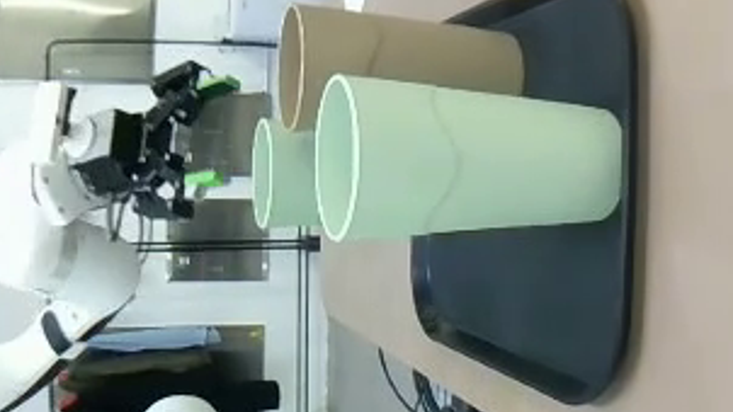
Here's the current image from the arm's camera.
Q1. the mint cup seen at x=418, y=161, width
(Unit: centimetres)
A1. 7.1 centimetres

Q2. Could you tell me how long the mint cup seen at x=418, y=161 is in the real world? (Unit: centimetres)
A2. 17.0 centimetres

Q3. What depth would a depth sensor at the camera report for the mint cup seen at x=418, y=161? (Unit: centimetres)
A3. 42.4 centimetres

